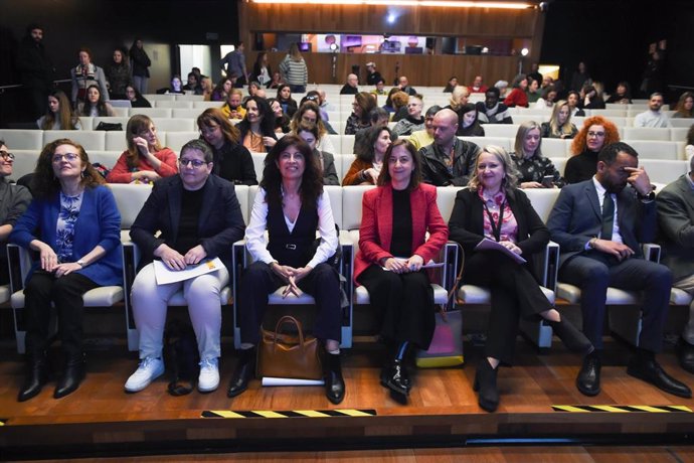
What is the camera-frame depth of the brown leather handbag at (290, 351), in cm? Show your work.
Edge pixels: (290, 315), (291, 379)
Actual span across the view ≈ 26.9 cm
Span in pixels = √((291 − 290)² + (379 − 315)²) = 64 px
Focal length ≈ 560 px
Distance from the camera = focal length × actual span ÷ span in pixels = 560 × 26.9 ÷ 64 = 235.4 cm
